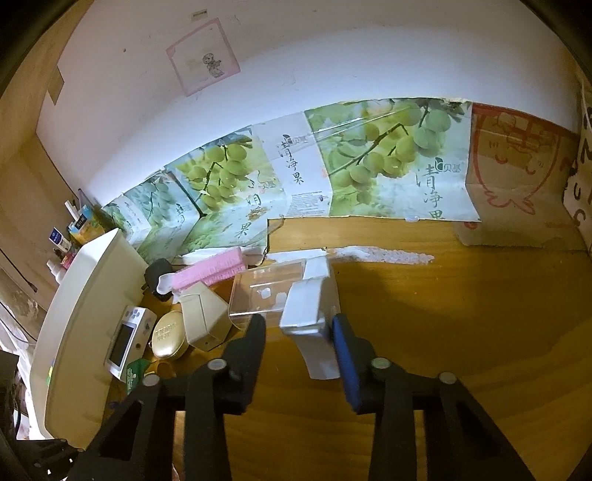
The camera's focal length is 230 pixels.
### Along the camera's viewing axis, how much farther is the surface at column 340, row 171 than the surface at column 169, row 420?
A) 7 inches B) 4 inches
A

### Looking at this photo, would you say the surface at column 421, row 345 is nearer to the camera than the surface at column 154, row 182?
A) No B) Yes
B

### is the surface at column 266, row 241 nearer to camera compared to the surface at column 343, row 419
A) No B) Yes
A

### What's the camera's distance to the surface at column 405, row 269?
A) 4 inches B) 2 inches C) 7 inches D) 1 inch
C

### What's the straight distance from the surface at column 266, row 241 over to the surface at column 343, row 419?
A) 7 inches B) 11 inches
A

